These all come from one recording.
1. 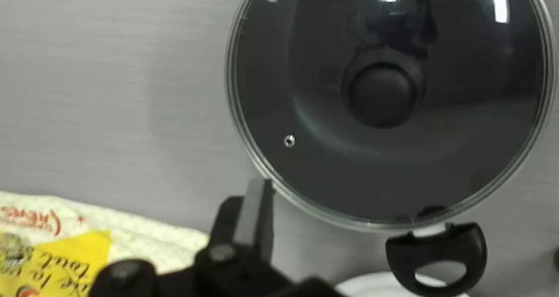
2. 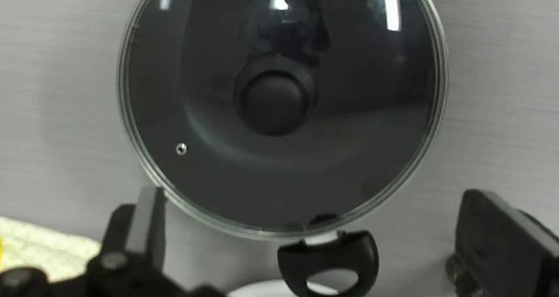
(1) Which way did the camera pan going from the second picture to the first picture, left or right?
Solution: left
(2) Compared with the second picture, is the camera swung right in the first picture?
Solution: no
